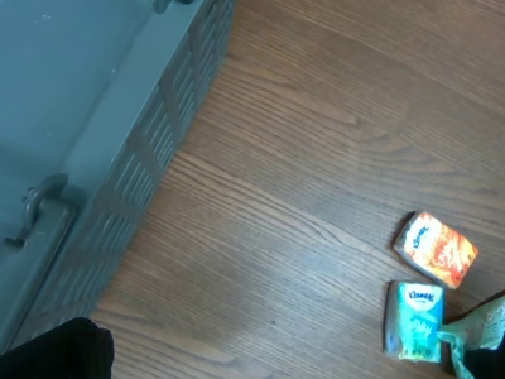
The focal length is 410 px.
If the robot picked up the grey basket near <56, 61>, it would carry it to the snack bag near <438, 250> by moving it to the right in the frame.
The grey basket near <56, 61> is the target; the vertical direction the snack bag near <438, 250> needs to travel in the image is up.
